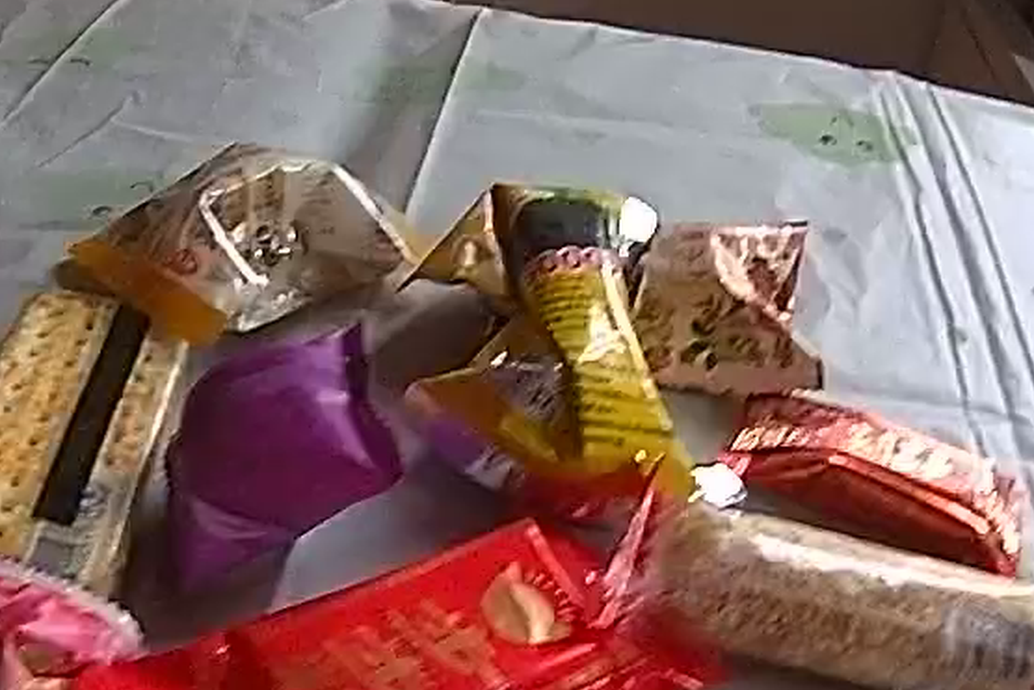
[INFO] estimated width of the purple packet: 4.9 centimetres
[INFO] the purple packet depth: 23.7 centimetres
